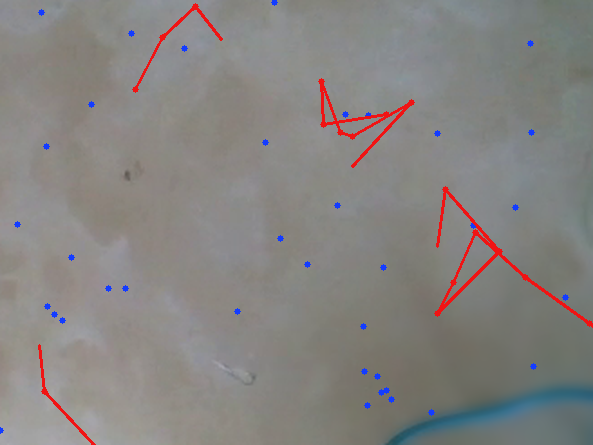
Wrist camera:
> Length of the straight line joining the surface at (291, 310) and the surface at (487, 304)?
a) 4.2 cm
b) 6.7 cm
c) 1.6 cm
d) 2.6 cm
a) 4.2 cm
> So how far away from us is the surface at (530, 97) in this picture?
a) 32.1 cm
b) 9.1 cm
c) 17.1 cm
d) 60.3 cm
c) 17.1 cm
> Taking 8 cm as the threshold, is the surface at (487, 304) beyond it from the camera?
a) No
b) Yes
b) Yes
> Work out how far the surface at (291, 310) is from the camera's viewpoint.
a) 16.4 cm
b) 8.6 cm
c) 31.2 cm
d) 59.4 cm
a) 16.4 cm
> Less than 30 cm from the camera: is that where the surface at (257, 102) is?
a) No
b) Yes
b) Yes
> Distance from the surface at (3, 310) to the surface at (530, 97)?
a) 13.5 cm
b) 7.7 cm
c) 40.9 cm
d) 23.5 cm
a) 13.5 cm
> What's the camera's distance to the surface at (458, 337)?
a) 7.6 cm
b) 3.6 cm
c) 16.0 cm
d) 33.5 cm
c) 16.0 cm
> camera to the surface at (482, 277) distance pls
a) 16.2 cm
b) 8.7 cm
a) 16.2 cm
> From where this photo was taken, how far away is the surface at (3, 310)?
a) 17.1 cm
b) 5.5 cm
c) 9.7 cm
a) 17.1 cm
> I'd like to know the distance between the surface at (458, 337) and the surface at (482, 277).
1.4 cm
